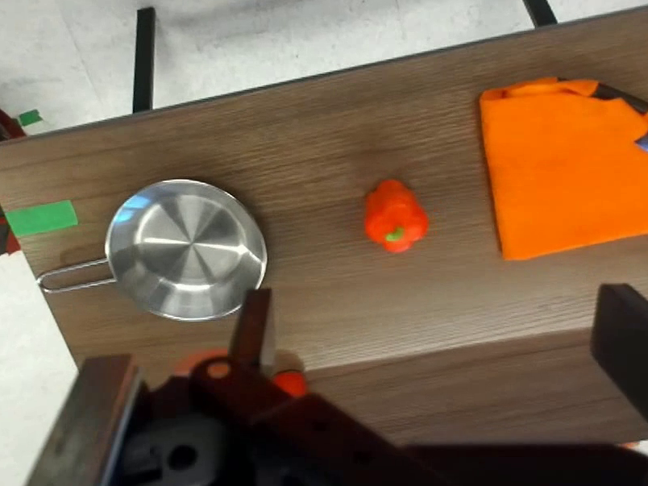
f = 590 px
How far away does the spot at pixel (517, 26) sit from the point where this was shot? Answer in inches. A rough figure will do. about 44 in
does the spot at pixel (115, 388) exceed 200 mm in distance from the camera no
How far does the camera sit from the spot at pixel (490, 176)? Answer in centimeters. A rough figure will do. about 50 cm
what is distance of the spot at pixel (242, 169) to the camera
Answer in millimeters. about 503 mm
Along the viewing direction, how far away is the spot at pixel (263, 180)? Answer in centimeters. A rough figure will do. about 51 cm
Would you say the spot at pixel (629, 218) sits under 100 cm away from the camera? yes
